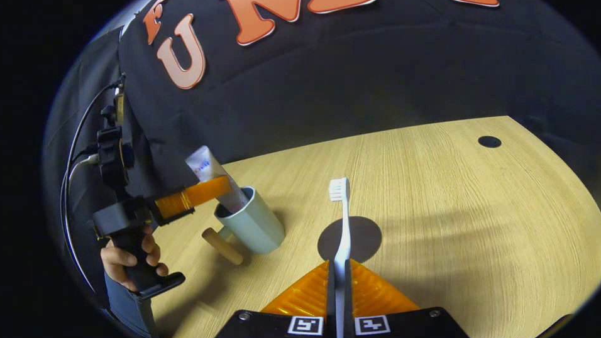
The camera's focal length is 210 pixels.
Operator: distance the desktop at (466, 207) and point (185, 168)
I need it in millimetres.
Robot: Straight line: 920 millimetres.
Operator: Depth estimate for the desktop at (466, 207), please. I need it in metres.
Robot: Looks like 0.234 metres.
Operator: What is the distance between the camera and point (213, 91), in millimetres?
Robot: Looks like 602 millimetres.
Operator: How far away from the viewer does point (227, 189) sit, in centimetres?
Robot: 27.9 centimetres from the camera.
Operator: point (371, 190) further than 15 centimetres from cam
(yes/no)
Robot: yes
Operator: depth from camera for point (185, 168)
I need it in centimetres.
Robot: Around 77.8 centimetres.
